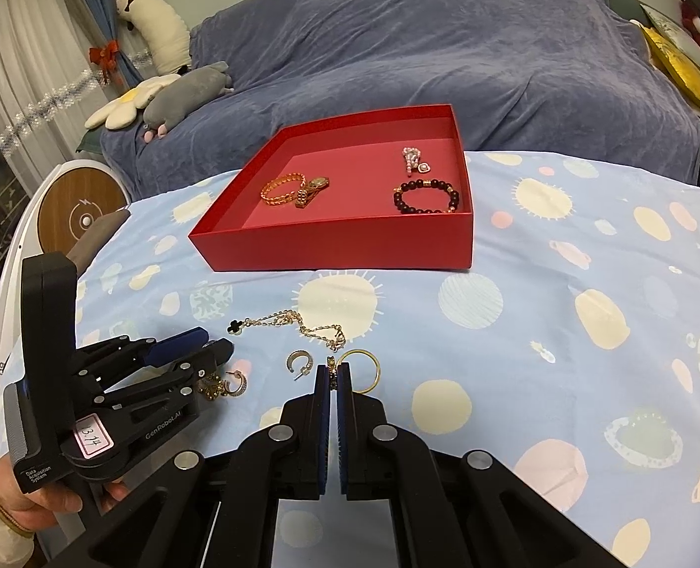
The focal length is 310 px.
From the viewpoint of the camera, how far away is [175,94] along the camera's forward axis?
90.7 cm

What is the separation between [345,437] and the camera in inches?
3.20

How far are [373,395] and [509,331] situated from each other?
96 millimetres

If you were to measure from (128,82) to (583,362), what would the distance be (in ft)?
6.665

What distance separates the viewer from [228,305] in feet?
0.808

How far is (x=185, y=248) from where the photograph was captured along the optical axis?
330 millimetres

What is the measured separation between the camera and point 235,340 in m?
0.223

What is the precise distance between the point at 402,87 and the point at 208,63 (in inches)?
45.05

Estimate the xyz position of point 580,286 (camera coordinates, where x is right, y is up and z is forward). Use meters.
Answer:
(0.169, 0.000, 0.178)

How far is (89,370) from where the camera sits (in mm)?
139

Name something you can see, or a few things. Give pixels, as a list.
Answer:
- thin gold hoop earring [363, 371]

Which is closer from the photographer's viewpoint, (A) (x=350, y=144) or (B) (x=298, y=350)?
(B) (x=298, y=350)

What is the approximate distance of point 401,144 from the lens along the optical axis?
367 millimetres

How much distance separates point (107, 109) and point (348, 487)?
1.604m

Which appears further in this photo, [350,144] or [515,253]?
[350,144]

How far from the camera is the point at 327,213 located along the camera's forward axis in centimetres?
30.3

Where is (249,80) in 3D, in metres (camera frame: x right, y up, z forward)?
(-0.424, 0.895, 1.070)

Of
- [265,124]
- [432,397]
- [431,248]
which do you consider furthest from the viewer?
[265,124]
